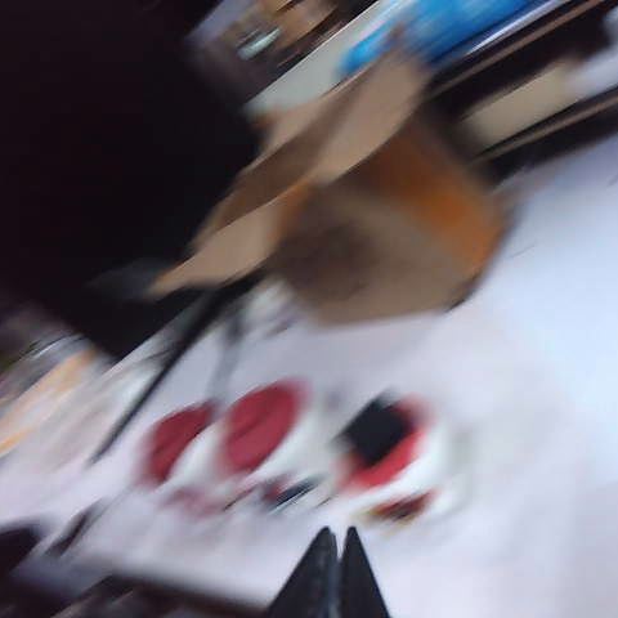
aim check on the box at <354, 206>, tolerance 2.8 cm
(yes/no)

no

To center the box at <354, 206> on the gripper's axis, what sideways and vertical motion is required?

left by 24 mm, down by 57 mm

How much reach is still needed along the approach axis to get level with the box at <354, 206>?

approximately 284 mm

